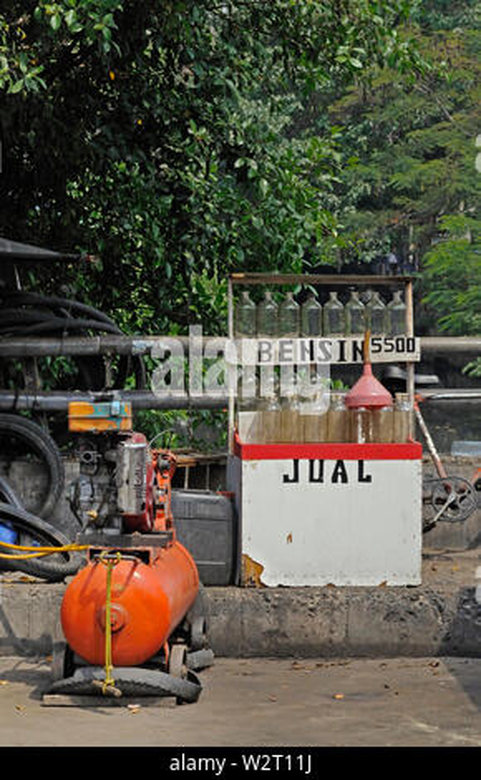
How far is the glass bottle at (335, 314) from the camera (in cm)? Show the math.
Endpoints: (334, 291), (333, 336)
Physical span ≈ 30.0 cm
Span in the image = √((334 - 333)² + (336 - 291)²) = 45 px
Focal length ≈ 1390 px
Depth = focal length × physical span / span in the image = 1390 × 30.0 / 45 = 926.7 cm
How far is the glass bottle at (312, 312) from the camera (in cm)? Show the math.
Endpoints: (311, 293), (311, 337)
Physical span ≈ 29.3 cm
Span in the image = 337 - 293 = 44 px
Depth = focal length × physical span / span in the image = 1390 × 29.3 / 44 = 925.6 cm
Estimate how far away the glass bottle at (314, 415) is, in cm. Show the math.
Endpoints: (317, 390), (316, 442)
Physical span ≈ 33.6 cm
Span in the image = √((317 - 316)² + (442 - 390)²) = 52 px
Depth = focal length × physical span / span in the image = 1390 × 33.6 / 52 = 898.2 cm
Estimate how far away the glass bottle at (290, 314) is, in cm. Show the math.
Endpoints: (289, 291), (289, 337)
Physical span ≈ 30.7 cm
Span in the image = 337 - 291 = 46 px
Depth = focal length × physical span / span in the image = 1390 × 30.7 / 46 = 927.7 cm
